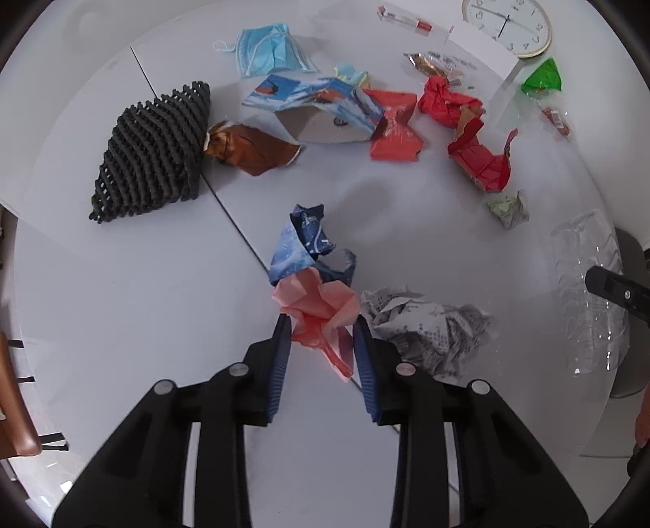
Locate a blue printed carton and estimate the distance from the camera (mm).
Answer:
(317, 101), 147 mm

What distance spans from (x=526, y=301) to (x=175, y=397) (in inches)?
10.02

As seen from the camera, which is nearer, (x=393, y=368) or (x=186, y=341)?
(x=393, y=368)

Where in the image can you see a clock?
(507, 24)

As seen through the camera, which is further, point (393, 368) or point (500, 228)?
point (500, 228)

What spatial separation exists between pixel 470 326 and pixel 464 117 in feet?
0.59

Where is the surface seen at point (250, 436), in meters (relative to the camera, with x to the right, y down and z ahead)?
(-0.040, 0.098, 0.114)

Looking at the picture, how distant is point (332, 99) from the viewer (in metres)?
0.15

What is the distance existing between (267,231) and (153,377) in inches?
4.65

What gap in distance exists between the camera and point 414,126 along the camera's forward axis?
20.9 cm

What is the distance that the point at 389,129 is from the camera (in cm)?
17.2

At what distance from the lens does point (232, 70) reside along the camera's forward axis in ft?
0.68

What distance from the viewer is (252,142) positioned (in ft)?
0.50

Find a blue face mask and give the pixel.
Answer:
(267, 48)

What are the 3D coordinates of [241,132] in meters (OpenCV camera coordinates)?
(-0.056, -0.094, 0.153)

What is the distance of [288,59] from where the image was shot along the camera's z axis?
0.20m

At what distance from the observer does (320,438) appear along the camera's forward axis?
11.9 centimetres

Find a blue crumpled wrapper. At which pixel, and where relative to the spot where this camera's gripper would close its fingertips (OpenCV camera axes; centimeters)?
(305, 243), offset (-0.6, -4.4, -2.4)

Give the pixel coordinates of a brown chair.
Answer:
(12, 406)

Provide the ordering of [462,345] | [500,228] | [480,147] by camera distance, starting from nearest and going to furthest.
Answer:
[462,345] → [500,228] → [480,147]

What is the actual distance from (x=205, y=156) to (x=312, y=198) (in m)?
0.09

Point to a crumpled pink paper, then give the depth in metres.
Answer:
[319, 305], 0.118 metres

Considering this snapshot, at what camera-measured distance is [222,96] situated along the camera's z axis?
0.19 metres
